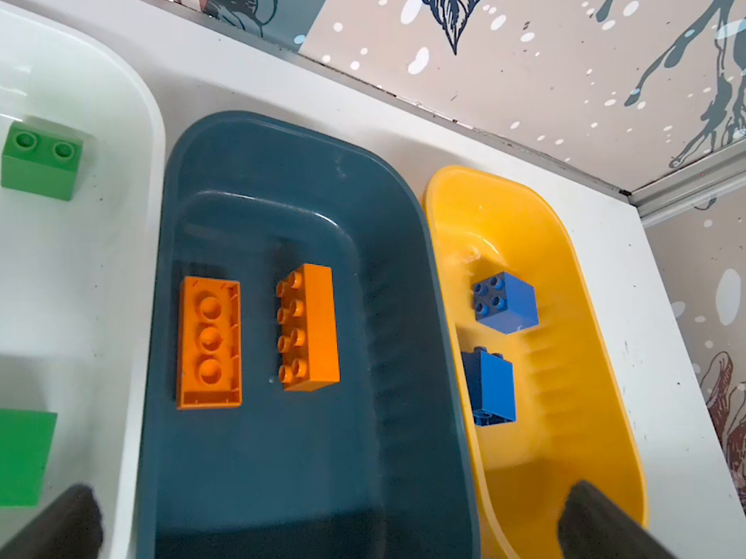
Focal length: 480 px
After a vertical cut through the gripper's center, which piece, right or left, should I keep to get rid of the blue brick at [502, 296]?
A. right
B. left
Answer:
B
Sweeping a ruler's edge top-to-bottom across the picture, which object does it meet first, the small green brick at [40, 160] or the orange brick at [210, 299]?
A. the orange brick
B. the small green brick
Answer:
B
To start with the rightmost of the two items in the image, which should the arm pick up, the small green brick at [40, 160] or the orange brick at [210, 299]?
A. the orange brick
B. the small green brick
Answer:
A
To move the view from the blue brick at [502, 296] over to the orange brick at [210, 299], should the frame pan right or left?
A. right
B. left
Answer:
B
Would an arrow drawn from the gripper pointing away from the small green brick at [40, 160] aim to the left or right?
A. left
B. right
Answer:
B
First claim: the small green brick at [40, 160] is not nearer the camera than the blue brick at [502, 296]. Second claim: the blue brick at [502, 296] is not nearer the camera than the small green brick at [40, 160]. Which is mistaken, the first claim or the second claim?
A. the first claim
B. the second claim
Answer:
A
